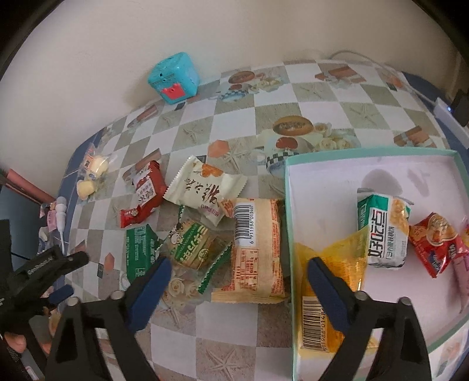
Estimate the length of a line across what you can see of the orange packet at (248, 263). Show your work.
Physical span: about 8.7 cm
Endpoints: (248, 302), (250, 198)
Span in pixels = sqrt((250 - 248)^2 + (302 - 198)^2) = 104 px
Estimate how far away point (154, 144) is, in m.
0.283
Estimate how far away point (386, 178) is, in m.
0.152
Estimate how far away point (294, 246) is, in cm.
14.2
